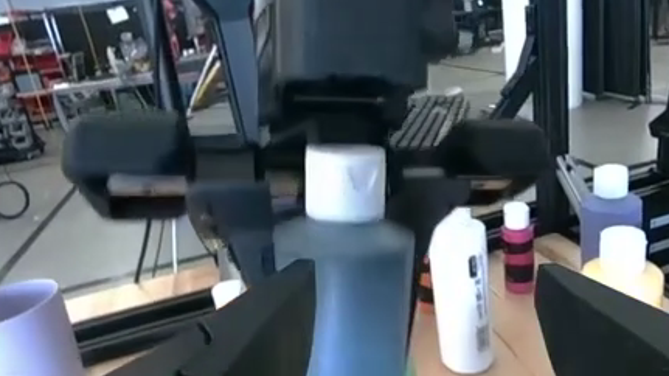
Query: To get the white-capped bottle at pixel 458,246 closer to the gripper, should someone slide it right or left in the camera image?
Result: Left.
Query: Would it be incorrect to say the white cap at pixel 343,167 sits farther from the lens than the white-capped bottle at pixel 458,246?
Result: Yes.
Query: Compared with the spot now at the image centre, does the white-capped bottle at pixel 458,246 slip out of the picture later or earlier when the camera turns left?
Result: Earlier.
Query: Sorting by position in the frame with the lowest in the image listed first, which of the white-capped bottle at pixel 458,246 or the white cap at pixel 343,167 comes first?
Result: The white-capped bottle.
